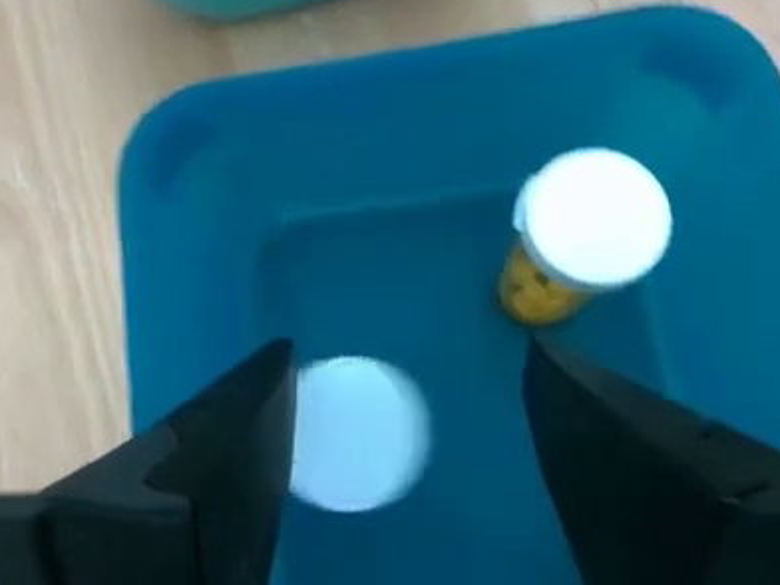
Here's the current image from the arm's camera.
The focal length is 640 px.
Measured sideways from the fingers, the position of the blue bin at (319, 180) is 0.7 inches to the left.
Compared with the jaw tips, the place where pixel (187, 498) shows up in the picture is lower.
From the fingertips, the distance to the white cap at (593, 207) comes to 1.7 inches.
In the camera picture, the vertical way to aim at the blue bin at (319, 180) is up.
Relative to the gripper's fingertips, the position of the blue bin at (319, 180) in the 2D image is higher.
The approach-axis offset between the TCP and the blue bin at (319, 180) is 2.6 inches.
